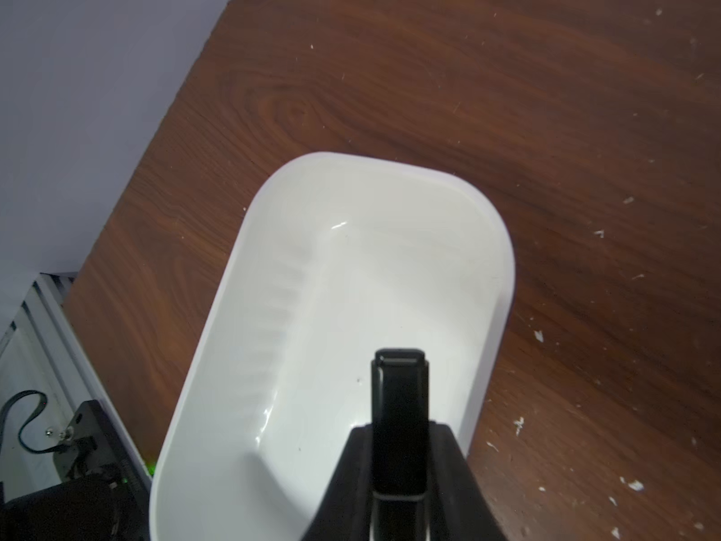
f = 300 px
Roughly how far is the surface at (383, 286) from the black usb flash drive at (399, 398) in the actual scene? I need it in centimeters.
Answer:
Around 13.9 cm, point to point.
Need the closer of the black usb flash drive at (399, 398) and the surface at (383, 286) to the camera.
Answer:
Closer: the black usb flash drive at (399, 398)
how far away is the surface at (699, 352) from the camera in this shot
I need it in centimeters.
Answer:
That's 14.1 cm.
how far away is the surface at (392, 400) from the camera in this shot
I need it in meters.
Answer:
I'd estimate 0.084 m.
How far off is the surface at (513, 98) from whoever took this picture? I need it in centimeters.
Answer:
The camera is 21.2 cm from the surface at (513, 98).
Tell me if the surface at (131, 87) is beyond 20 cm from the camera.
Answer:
yes
